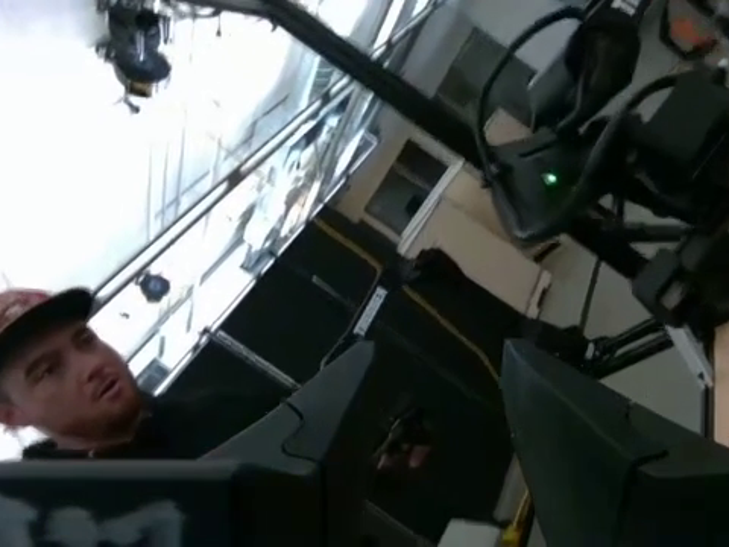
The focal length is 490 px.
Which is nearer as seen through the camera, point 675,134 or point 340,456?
point 340,456

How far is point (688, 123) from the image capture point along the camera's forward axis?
0.890 feet

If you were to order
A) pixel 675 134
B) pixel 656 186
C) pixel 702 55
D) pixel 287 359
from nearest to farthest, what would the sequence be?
pixel 675 134 < pixel 656 186 < pixel 287 359 < pixel 702 55

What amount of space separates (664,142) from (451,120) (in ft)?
1.45

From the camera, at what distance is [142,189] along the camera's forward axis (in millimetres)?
3488

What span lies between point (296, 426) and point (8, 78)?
9.319 ft

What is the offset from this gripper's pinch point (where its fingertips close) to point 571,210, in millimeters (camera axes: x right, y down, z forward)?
(126, -62, 222)

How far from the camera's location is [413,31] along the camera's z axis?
4840 millimetres

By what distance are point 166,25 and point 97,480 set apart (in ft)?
10.07

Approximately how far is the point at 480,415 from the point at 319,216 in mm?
1432

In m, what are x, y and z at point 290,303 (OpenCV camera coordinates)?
(-0.376, 0.153, 2.556)

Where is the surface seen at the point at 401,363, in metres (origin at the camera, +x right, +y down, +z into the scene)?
(0.206, 0.495, 2.680)

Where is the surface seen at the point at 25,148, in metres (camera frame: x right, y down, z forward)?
(-1.685, -0.623, 2.519)

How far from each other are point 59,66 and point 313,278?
160.6cm

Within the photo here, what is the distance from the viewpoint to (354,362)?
0.297 ft

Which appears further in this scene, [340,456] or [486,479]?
[486,479]

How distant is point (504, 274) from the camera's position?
3.60 m

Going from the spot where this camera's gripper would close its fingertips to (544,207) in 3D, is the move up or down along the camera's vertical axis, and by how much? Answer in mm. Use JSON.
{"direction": "up", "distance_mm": 65}

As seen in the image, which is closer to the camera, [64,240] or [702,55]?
[64,240]

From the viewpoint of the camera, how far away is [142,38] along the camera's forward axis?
8.298 feet

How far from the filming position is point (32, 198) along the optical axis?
8.932 ft

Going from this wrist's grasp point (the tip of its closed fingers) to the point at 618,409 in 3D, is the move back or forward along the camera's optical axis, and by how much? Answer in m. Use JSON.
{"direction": "back", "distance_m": 0.039}

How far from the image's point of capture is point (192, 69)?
3.25 metres

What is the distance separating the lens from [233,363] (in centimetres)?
236.2

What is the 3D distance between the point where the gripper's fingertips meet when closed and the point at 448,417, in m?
2.65

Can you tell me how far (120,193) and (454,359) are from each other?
2.42 meters

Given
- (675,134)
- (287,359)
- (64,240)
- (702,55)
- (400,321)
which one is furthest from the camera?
(702,55)
